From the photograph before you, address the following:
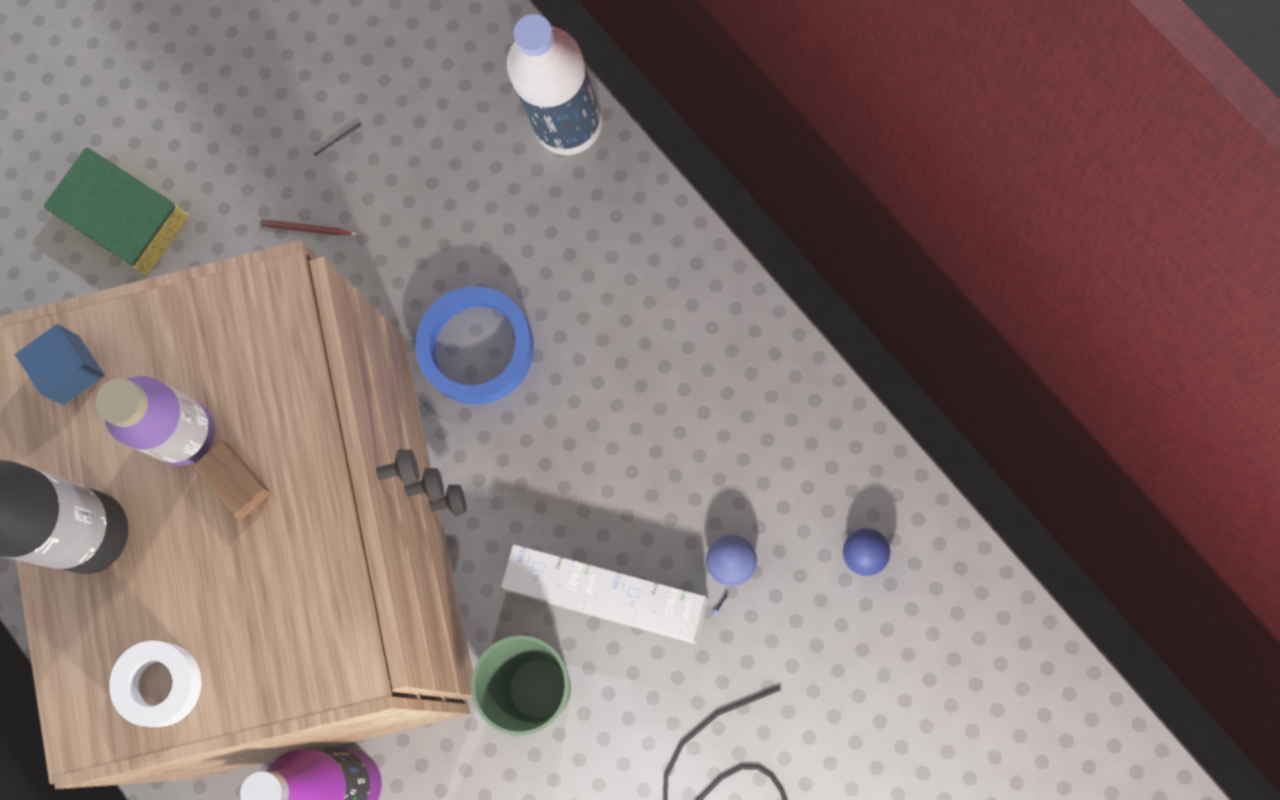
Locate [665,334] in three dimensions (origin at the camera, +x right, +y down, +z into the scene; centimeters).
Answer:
(2.2, -5.7, 148.8)

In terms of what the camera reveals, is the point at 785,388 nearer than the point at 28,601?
No

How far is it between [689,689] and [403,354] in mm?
378

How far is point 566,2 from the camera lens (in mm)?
2224

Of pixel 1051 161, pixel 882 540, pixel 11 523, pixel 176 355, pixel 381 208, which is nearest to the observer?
pixel 11 523

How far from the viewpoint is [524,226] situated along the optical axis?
1.520 metres

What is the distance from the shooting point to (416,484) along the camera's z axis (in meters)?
1.338

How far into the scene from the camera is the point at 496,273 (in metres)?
1.514

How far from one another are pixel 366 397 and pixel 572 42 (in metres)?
0.345

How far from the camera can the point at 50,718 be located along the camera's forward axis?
47.02 inches

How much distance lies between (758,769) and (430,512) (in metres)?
0.345

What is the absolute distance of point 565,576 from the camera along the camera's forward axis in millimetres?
1408

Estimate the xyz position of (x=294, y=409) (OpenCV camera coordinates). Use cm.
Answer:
(-24.8, 0.7, 122.0)

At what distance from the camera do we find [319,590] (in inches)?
46.97

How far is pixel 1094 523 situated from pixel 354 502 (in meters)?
0.892

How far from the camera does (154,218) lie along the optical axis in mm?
1515

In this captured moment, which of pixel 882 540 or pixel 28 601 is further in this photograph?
pixel 882 540

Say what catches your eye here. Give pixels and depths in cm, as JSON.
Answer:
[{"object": "ball", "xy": [866, 552], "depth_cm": 139.5}]
